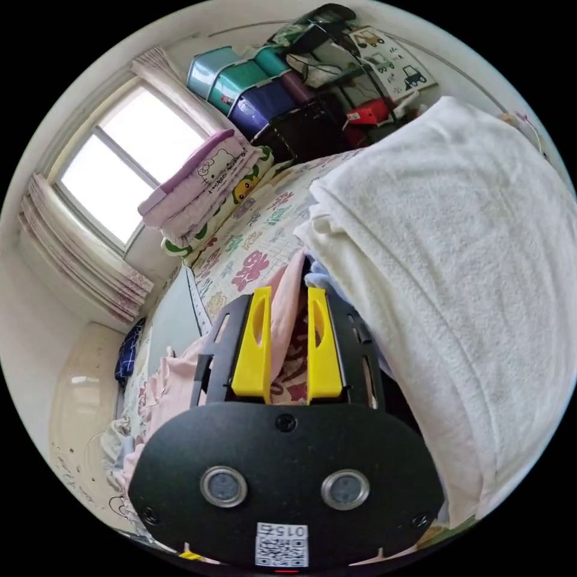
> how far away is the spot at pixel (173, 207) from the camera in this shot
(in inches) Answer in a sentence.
From the viewpoint of this photo, the spot at pixel (173, 207) is 44 in away.
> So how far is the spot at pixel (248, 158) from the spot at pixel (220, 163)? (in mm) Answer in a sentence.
As the crow flies, the spot at pixel (248, 158) to the spot at pixel (220, 163) is 260 mm.
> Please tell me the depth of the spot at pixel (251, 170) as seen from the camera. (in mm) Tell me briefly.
The depth of the spot at pixel (251, 170) is 1280 mm.
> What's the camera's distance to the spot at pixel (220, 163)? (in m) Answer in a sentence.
The camera is separated from the spot at pixel (220, 163) by 1.11 m.
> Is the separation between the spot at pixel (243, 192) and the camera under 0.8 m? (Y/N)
N.
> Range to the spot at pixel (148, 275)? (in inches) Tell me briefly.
The spot at pixel (148, 275) sits 75 in from the camera.
